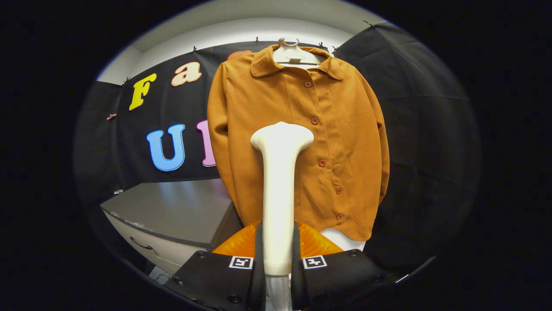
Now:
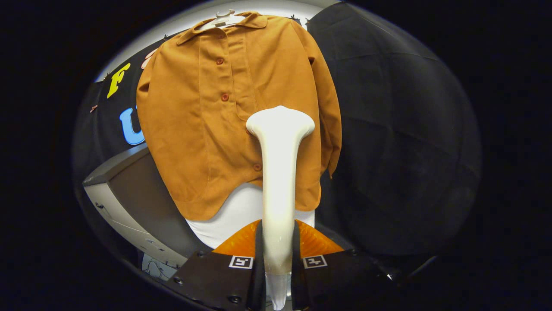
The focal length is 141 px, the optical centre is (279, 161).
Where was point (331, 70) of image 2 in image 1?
hidden
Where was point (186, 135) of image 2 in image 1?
hidden
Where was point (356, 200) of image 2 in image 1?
[381, 230]
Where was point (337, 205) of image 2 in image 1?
hidden
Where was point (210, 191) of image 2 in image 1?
hidden
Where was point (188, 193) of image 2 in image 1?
hidden
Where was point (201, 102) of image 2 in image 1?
hidden
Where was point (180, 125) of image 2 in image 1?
hidden
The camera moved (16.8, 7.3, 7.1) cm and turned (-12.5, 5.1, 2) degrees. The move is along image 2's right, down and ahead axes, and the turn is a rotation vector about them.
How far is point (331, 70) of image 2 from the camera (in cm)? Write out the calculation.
In image 1: hidden, so can't triangulate
Estimated depth ≈ 63.3 cm
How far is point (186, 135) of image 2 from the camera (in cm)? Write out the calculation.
In image 1: hidden, so can't triangulate
Estimated depth ≈ 23.2 cm
